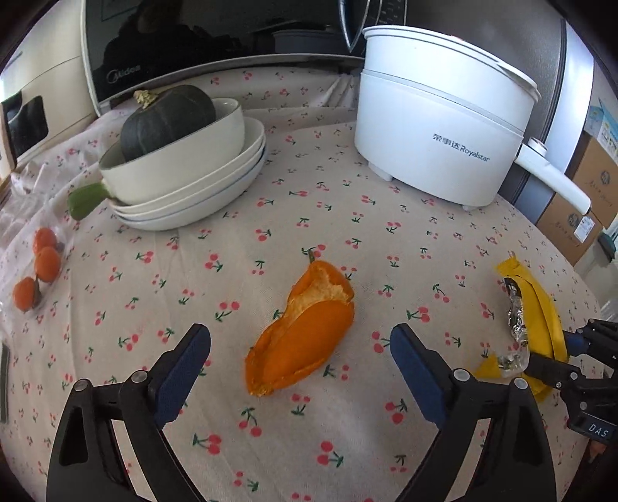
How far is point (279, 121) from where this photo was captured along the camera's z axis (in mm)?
315

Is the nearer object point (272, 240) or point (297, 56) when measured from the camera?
point (272, 240)

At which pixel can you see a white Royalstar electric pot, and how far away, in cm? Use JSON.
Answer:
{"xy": [437, 128], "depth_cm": 17.1}

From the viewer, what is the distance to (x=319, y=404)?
0.367 ft

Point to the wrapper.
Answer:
(541,309)

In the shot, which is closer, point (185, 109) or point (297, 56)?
point (185, 109)

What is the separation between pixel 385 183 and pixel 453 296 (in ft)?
0.499

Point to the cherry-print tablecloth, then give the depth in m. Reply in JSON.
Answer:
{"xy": [386, 239], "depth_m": 0.190}

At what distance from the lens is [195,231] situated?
19.3 cm

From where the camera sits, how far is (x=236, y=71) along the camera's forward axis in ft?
0.769

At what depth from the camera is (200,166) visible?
0.162m

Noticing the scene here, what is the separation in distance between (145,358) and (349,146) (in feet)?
1.121

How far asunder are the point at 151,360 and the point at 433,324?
0.188 m

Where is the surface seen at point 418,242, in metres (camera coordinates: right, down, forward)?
(0.102, -0.016, 0.190)

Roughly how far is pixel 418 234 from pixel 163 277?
219 mm

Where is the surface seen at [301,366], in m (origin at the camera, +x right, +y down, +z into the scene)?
(0.000, 0.052, 0.108)

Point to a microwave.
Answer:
[216, 43]

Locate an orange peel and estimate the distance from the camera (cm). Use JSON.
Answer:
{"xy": [305, 332], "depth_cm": 11.4}

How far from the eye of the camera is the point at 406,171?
0.726 ft

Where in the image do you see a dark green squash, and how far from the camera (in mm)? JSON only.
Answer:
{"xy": [166, 120], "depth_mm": 147}

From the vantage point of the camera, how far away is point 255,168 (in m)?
0.200

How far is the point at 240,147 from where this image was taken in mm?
190

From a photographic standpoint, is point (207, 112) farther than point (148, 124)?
Yes
